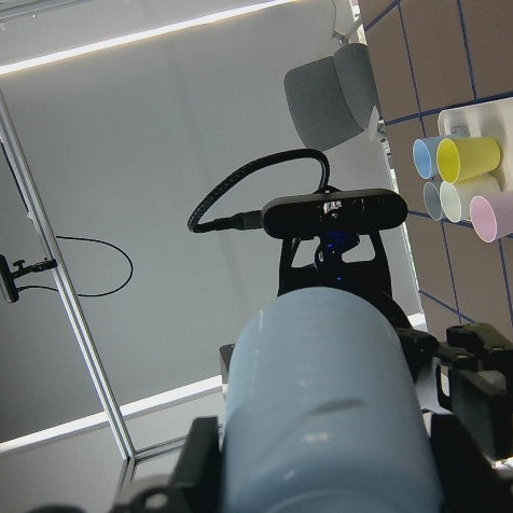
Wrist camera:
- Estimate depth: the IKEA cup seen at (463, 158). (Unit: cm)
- Around 82.8 centimetres.
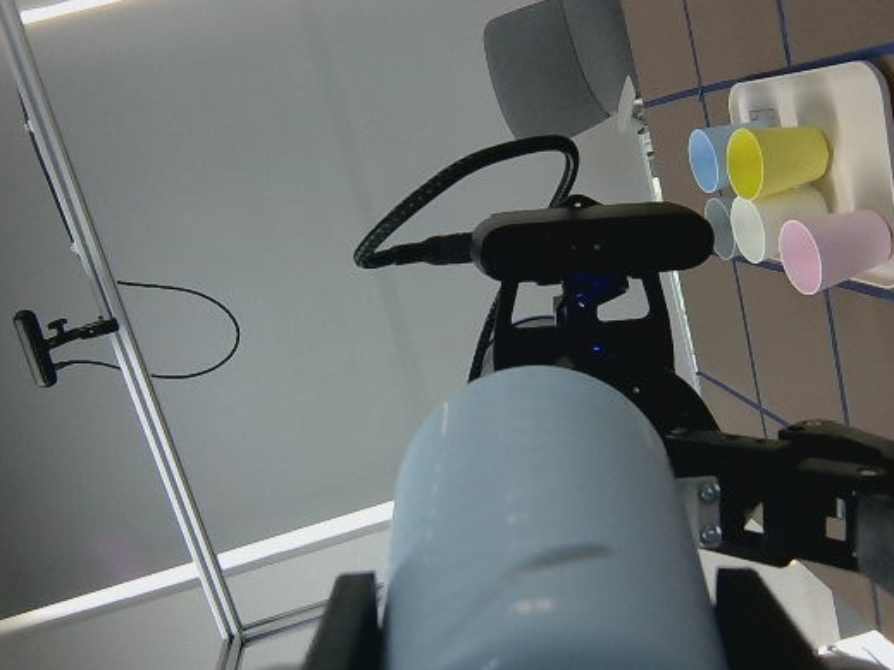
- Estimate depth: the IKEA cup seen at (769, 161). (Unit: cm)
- Around 82.6 centimetres.
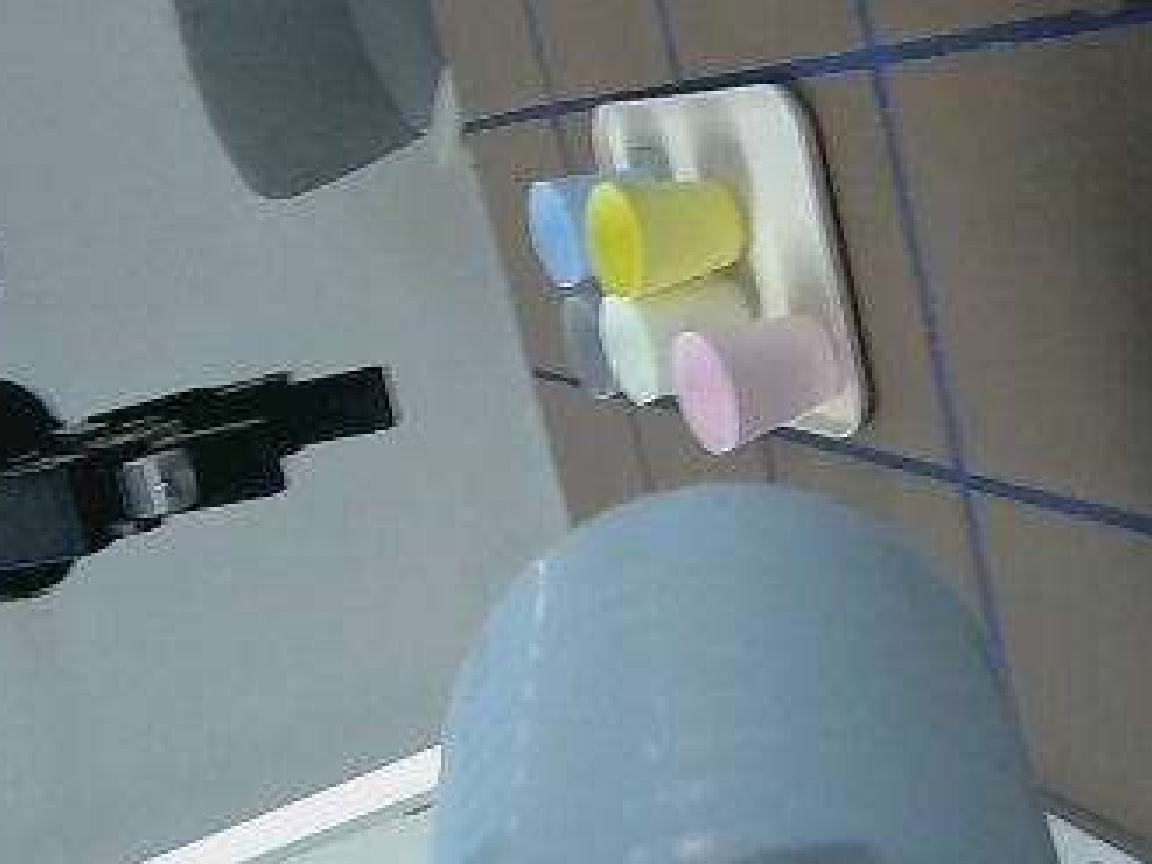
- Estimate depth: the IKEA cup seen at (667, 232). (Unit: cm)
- Around 103.2 centimetres.
